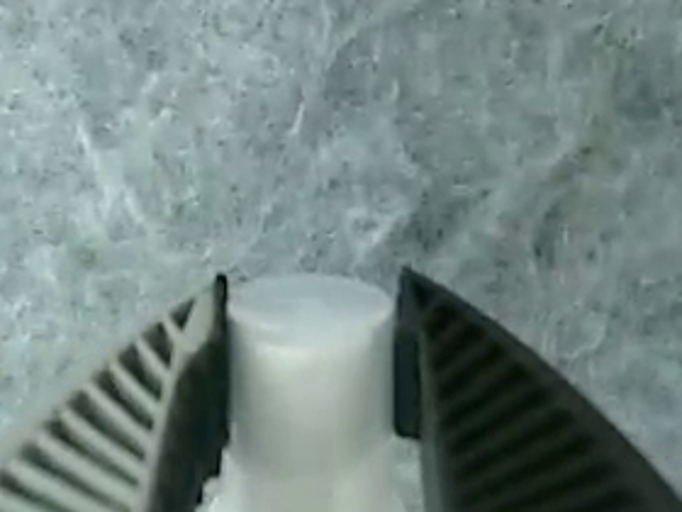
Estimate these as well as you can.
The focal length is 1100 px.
Prompt: Quick one: the point at column 551, row 230 or the point at column 35, row 459, which is farther out from the camera?
Response: point at column 551, row 230

Prompt: Pick the farther one: the point at column 49, row 35 or the point at column 498, row 459.
Response: point at column 49, row 35

Prompt: distance from camera to the point at column 412, row 20? Report lengths in mm. Roughly is fine.
Response: 192

Prompt: In this picture, how far from the camera is the point at column 291, row 20? Report lengths in mm. Roughly is fine.
Response: 193

Prompt: How far is the point at column 636, row 1 from where the picture was taken? Report lengths in mm. Roughly is fine.
Response: 190

Prompt: What is the direct line distance between the point at column 35, row 459 and the point at column 636, row 1? Report lengths in mm. Roughly is fine.
Response: 135

